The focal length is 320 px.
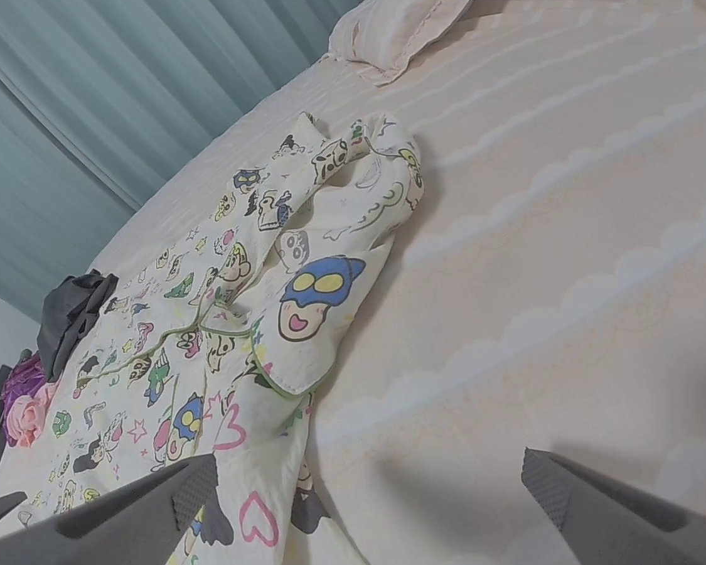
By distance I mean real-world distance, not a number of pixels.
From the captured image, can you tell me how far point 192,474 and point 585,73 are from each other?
14.51 inches

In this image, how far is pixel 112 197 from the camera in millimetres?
1562

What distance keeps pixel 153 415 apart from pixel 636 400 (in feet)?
1.015

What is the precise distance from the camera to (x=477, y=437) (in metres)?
0.112

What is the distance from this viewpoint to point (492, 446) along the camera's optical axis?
0.107 meters

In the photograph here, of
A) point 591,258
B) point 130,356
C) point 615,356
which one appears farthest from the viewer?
point 130,356

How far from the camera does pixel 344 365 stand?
16.9 centimetres

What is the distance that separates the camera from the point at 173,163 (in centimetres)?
153.5

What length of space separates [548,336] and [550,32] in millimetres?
402

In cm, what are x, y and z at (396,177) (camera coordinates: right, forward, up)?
(2.6, 19.2, 6.4)

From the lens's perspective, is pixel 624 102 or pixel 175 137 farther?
pixel 175 137

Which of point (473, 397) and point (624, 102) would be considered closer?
point (473, 397)

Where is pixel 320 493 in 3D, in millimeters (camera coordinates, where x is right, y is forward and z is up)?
(-15, 130, -95)

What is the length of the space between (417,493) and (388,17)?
0.605 metres

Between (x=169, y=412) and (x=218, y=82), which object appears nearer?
(x=169, y=412)

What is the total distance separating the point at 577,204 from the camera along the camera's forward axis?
149mm

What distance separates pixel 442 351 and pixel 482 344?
0.74 inches

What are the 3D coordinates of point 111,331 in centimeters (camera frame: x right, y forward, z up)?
(-39.2, 45.0, -7.5)

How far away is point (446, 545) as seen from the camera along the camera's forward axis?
93 millimetres

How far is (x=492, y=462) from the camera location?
0.340 ft

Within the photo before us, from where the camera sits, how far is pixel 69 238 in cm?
162.6

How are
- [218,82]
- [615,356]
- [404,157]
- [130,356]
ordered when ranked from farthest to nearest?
[218,82] → [130,356] → [404,157] → [615,356]

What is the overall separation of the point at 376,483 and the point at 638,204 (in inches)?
7.22
